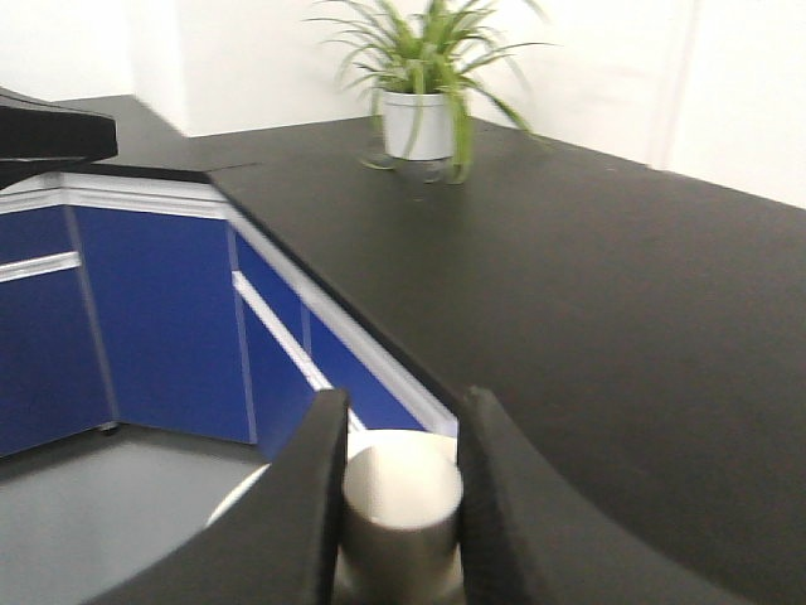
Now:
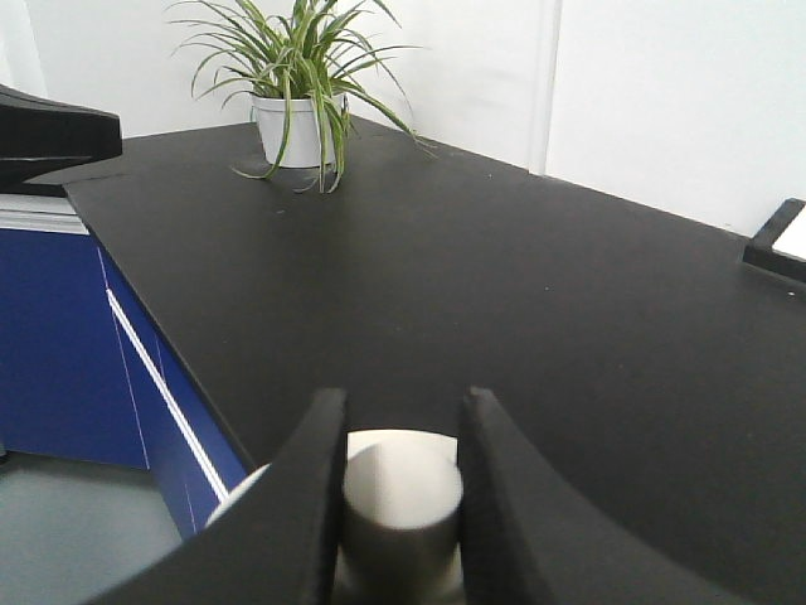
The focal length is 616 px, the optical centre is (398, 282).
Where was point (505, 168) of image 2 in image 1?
[625, 165]
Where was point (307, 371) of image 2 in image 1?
[497, 343]
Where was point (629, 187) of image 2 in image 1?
[762, 187]
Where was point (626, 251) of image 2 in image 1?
[775, 248]
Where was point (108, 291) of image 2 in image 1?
[236, 273]
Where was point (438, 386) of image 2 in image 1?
[629, 363]
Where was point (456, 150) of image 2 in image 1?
[570, 147]
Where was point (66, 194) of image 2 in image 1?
[210, 180]
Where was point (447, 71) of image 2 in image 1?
[564, 69]
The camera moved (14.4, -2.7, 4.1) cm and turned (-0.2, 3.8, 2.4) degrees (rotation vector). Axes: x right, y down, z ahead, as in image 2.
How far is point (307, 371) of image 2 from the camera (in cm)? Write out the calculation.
In image 1: (497, 343)
Lens distortion: small
With the camera's turn undone = (497, 343) rotated by (0.2, -3.8, -2.4) degrees = (458, 337)
Disparity in x = 458 - 307 = 151 px
Pixels from centre = 458 - 398 = 60 px
Depth = (focal length · move right - pixels from centre · move ahead) / disparity = (616 · 14.4 - 60 · 4.1) / 151 = (8870.4 - 246) / 151 = 8624.4 / 151 = 57.1 cm
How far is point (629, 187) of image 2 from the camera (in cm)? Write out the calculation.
In image 1: (762, 187)
Lens distortion: small
With the camera's turn undone = (762, 187) rotated by (0.2, -3.8, -2.4) degrees = (705, 174)
Disparity in x = 705 - 629 = 76 px
Pixels from centre = 705 - 398 = 307 px
Depth = (focal length · move right - pixels from centre · move ahead) / disparity = (616 · 14.4 - 307 · 4.1) / 76 = (8870.4 - 1258.7) / 76 = 7611.7 / 76 = 100.2 cm
